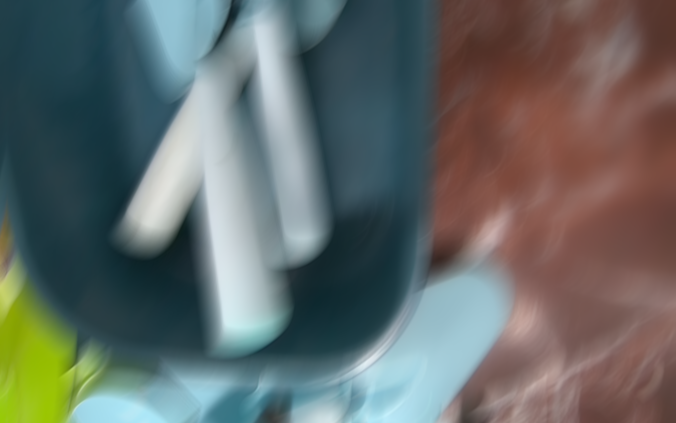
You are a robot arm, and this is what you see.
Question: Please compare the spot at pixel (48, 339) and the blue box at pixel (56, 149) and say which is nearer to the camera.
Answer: blue box at pixel (56, 149)

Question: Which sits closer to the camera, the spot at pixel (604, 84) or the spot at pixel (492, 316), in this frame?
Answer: spot at pixel (604, 84)

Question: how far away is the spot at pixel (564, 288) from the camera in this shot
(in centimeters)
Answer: 19.4

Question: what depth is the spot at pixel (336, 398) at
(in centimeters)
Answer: 19.3

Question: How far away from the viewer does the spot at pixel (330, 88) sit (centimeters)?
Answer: 19.2

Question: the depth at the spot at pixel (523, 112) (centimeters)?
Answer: 17.9

